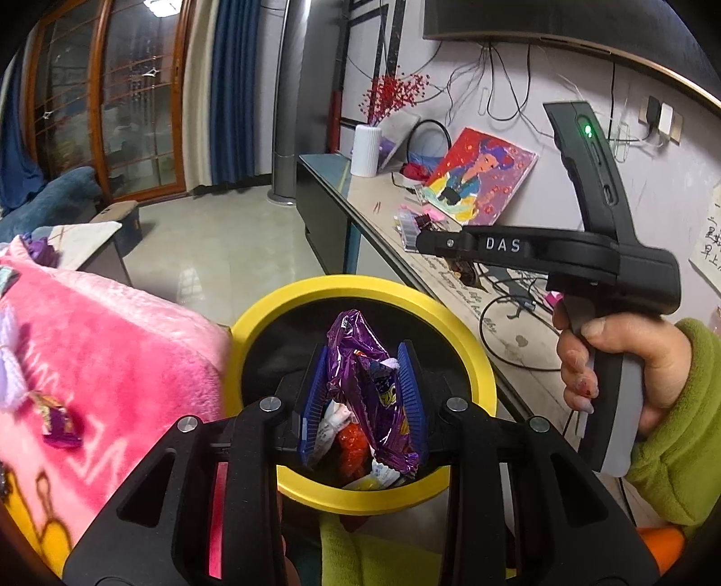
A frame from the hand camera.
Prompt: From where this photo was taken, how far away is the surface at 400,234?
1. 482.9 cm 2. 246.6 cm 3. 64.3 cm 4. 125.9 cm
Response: 3.

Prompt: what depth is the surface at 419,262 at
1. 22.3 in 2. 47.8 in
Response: 1.

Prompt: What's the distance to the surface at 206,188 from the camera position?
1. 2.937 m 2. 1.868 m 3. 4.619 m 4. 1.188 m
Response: 2.

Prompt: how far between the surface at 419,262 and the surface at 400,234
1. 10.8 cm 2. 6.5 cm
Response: 1.

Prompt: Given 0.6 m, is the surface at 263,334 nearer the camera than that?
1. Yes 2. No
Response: 1.

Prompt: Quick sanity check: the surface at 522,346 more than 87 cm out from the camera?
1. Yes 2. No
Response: 2.

